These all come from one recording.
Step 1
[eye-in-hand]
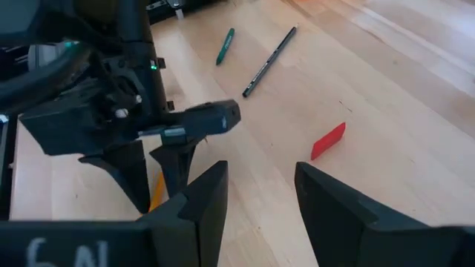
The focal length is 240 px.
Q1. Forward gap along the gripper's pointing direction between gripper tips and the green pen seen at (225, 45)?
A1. roughly 11.8 in

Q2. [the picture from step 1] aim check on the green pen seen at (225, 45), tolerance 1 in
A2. nope

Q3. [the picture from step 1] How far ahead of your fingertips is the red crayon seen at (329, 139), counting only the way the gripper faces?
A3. roughly 5.3 in

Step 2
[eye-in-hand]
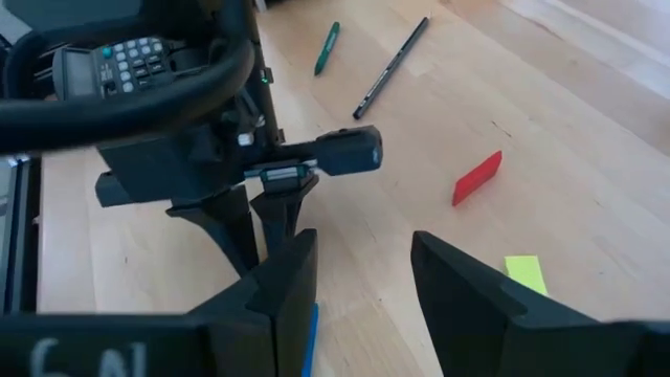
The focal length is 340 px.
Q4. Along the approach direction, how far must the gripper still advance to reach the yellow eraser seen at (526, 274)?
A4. roughly 3.3 in

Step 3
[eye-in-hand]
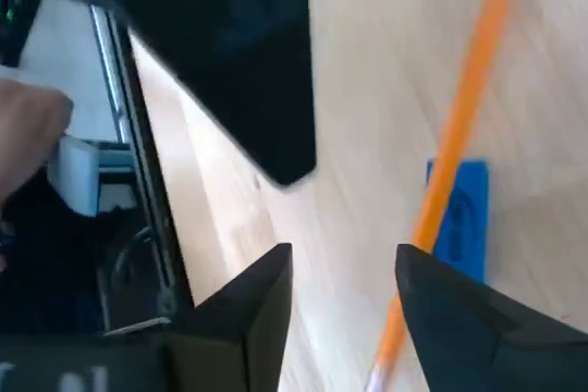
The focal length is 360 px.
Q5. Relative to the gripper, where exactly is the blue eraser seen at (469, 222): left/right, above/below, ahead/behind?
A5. right by 1.7 in / up by 0.1 in / forward by 0.7 in

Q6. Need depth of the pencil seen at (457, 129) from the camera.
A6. roughly 5.1 in

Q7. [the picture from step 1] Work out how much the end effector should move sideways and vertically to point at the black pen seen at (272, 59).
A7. right by 1.5 in / up by 1.2 in

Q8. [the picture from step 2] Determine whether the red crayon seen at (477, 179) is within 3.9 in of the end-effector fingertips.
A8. nope

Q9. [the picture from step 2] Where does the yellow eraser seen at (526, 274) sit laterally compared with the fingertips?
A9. right by 4.3 in

